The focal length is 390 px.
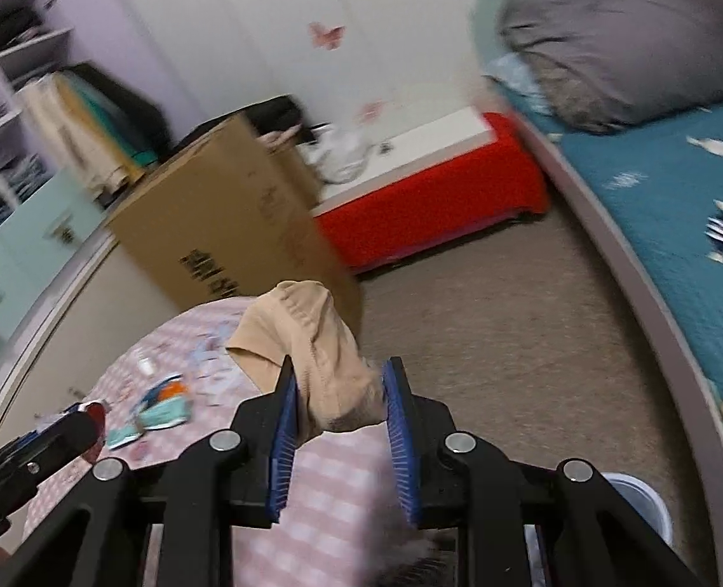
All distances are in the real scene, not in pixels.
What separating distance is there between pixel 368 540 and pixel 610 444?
0.796 meters

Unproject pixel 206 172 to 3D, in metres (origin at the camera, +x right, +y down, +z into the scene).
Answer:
(-0.378, -0.292, 0.870)

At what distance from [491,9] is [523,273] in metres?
0.968

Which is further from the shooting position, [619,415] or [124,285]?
[124,285]

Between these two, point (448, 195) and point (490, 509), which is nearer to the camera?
point (490, 509)

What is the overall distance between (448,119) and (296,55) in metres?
0.637

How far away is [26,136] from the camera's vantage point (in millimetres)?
883

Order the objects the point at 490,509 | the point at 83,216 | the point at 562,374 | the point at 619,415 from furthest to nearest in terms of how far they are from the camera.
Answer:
the point at 83,216
the point at 562,374
the point at 619,415
the point at 490,509

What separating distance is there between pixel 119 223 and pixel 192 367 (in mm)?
810

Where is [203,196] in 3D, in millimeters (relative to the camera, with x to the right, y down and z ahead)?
(-400, -244, 916)

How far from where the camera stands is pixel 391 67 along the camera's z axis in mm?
1305

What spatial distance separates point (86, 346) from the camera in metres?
0.866

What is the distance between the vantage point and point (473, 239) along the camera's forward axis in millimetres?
1445

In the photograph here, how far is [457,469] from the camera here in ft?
0.240

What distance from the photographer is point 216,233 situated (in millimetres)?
1003

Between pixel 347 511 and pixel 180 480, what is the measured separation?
181 millimetres

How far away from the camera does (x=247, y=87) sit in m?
1.365

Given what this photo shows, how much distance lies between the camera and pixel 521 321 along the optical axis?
43.20 inches

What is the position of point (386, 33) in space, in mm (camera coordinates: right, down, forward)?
(103, -953, 1215)

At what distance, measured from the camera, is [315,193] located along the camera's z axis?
1.372m

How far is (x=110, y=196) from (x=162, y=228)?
38.6cm

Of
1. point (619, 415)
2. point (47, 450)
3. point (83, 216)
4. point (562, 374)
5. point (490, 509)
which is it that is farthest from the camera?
point (83, 216)
